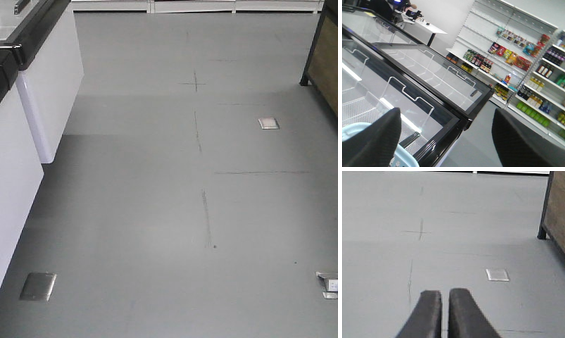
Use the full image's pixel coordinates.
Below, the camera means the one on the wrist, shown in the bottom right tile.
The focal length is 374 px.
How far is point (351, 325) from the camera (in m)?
1.62
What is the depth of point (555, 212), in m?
2.23
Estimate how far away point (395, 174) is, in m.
3.82
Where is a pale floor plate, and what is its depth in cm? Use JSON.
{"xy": [498, 275], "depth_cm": 205.0}
